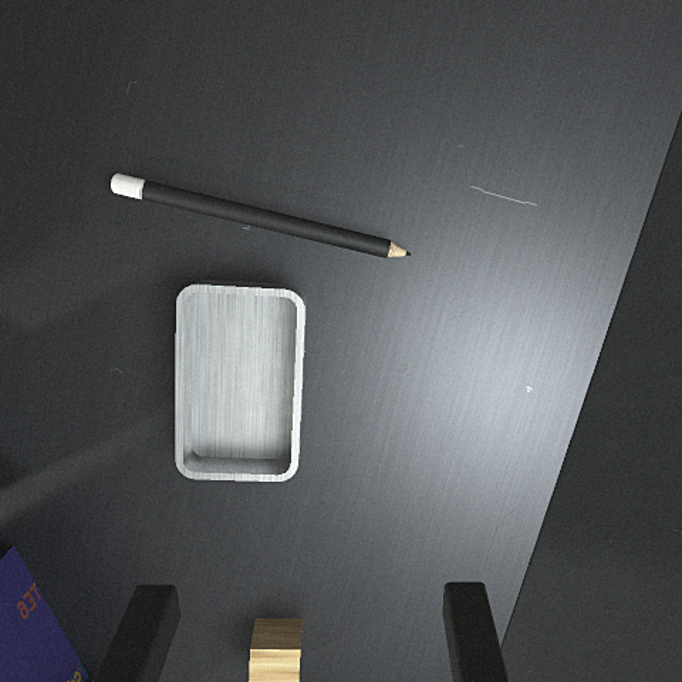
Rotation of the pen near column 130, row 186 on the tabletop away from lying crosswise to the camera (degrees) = 13
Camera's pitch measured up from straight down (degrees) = 11
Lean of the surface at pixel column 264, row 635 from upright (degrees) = 0
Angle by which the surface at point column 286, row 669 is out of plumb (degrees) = 90
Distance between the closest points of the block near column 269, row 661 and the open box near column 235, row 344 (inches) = 3
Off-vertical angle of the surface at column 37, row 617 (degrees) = 0
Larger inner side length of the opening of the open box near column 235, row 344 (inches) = 3
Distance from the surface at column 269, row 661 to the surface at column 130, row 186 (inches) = 8
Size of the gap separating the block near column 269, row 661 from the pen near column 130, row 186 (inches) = 7
